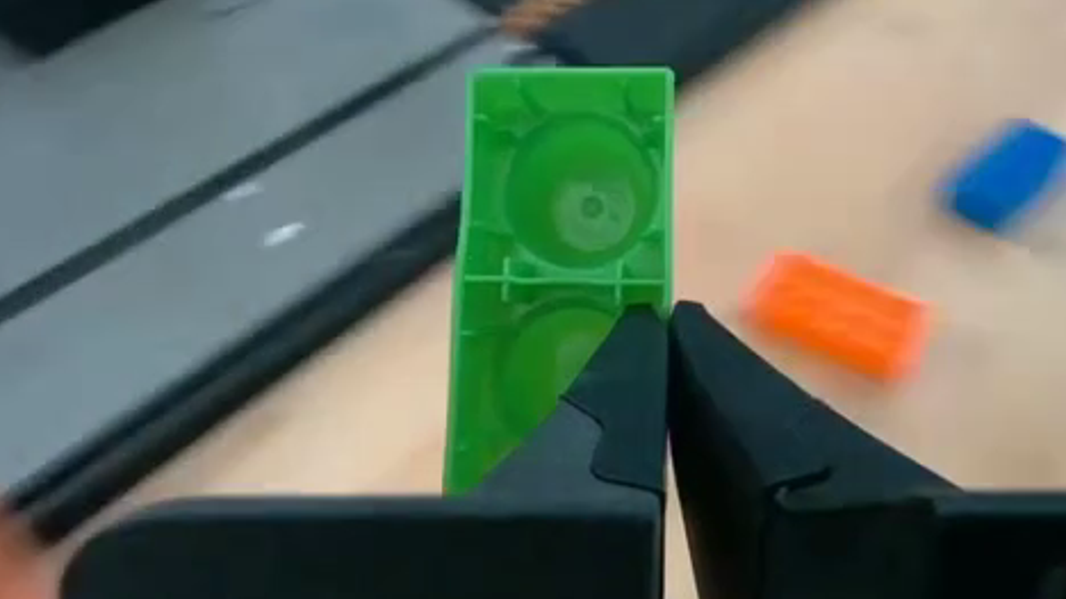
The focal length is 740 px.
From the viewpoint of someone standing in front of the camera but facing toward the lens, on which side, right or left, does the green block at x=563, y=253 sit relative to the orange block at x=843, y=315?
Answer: right
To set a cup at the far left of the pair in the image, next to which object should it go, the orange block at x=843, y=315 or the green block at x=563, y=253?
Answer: the green block
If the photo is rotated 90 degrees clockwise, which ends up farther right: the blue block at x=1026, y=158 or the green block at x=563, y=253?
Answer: the blue block
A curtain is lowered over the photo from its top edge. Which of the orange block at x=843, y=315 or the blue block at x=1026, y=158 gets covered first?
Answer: the blue block
